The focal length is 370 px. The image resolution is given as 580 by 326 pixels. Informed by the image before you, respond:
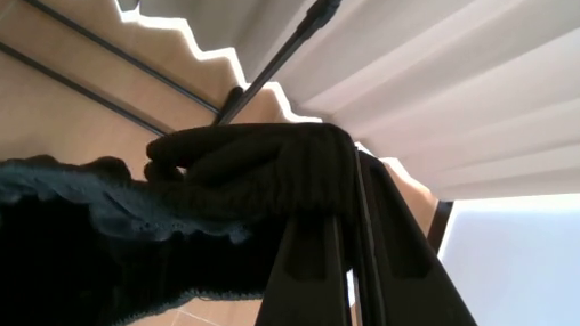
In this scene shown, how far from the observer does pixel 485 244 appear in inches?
52.14

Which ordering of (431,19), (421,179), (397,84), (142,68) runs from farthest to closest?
(421,179), (142,68), (397,84), (431,19)

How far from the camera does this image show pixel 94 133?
117.1 cm

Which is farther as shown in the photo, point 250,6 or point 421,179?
point 421,179

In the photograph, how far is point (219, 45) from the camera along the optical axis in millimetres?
1318

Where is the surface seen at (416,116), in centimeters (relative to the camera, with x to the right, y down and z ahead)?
(38.5, -14.0, 110.8)

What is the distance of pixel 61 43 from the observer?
1179mm

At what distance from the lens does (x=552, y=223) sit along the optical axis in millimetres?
1135

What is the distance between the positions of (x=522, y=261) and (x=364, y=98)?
2.455 ft

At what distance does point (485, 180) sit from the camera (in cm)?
128.6

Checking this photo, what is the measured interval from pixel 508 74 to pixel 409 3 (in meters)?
0.273

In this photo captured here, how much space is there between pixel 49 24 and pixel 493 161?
1429mm

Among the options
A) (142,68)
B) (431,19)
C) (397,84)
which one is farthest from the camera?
(142,68)

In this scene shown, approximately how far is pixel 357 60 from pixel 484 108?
35.5 centimetres

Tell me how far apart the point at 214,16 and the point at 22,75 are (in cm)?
57.3

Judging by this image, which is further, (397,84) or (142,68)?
(142,68)

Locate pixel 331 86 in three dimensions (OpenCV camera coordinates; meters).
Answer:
(0.132, -0.235, 1.145)

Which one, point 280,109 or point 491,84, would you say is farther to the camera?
point 280,109

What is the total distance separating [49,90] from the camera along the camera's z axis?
114.6 cm

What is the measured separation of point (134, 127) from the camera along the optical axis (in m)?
1.219

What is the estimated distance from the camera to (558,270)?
103.7cm

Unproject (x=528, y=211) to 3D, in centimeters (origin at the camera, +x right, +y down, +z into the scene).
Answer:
(83.8, 17.0, 123.8)

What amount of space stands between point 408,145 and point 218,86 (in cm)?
70.4
